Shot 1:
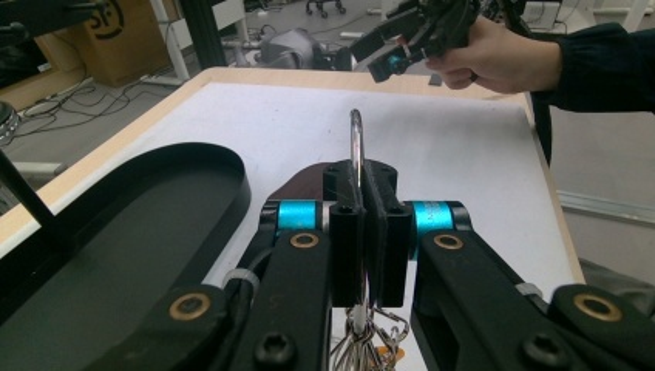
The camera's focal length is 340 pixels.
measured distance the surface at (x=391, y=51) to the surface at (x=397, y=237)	297 mm
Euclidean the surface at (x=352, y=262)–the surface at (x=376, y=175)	31 mm
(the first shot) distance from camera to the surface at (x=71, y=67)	2237 mm
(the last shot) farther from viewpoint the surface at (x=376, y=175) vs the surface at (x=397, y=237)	The surface at (x=376, y=175)
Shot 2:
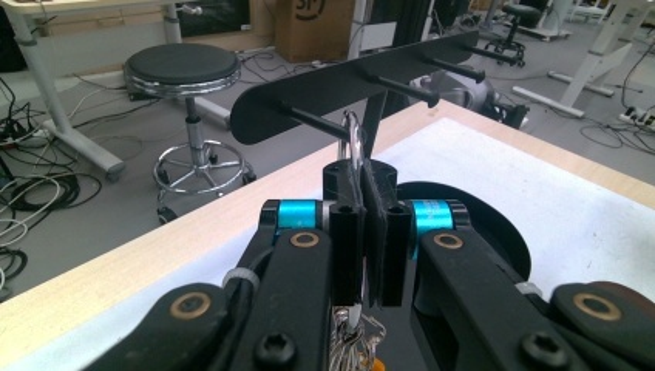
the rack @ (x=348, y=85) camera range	174 mm
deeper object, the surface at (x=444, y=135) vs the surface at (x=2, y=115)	The surface at (x=2, y=115)
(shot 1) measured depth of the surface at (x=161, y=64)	2398 mm
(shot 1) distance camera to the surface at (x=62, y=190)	390 mm
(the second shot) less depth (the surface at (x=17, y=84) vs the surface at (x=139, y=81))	The surface at (x=139, y=81)
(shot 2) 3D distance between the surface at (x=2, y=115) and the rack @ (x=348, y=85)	1963 mm
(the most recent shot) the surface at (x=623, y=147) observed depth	1939 mm
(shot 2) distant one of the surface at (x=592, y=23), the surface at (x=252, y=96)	The surface at (x=592, y=23)
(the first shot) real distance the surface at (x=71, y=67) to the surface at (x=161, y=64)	555 mm
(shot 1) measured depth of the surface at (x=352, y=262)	87 mm
